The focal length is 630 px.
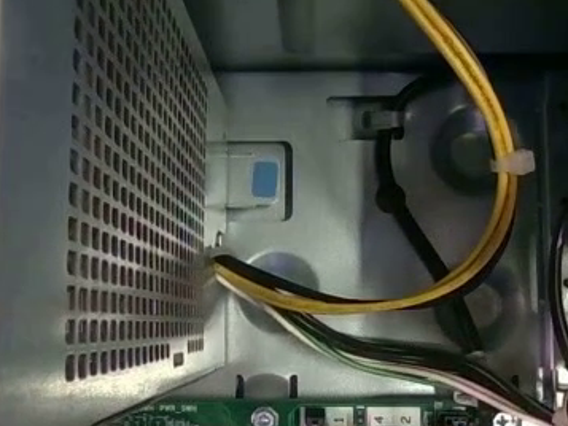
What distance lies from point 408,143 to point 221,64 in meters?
0.07

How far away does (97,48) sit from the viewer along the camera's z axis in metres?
0.09

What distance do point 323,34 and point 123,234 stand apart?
0.12 m

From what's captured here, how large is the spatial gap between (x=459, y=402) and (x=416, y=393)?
14mm

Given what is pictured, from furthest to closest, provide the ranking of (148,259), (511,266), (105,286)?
(511,266)
(148,259)
(105,286)

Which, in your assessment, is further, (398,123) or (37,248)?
(398,123)

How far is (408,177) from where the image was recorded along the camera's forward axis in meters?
0.21

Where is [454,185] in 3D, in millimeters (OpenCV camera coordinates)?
(56, -9, 209)

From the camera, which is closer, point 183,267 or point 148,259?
point 148,259

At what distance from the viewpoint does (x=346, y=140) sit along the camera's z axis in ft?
0.70

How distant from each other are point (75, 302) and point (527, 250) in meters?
0.16

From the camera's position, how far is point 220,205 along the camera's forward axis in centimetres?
19.6

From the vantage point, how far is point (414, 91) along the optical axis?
0.21 metres

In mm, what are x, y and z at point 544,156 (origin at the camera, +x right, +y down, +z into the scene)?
(85, -18, 206)

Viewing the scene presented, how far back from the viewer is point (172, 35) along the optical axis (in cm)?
13.6

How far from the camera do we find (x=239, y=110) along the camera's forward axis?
0.718 ft

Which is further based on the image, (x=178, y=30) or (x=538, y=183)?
(x=538, y=183)

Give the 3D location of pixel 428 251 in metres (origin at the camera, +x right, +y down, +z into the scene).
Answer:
(0.047, 0.013, 0.203)

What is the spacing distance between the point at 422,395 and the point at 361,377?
0.02 metres

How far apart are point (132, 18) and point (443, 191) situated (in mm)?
131

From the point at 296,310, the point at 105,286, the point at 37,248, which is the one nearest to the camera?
the point at 37,248

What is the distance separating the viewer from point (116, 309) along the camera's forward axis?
93 millimetres

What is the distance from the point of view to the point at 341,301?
16.7 cm
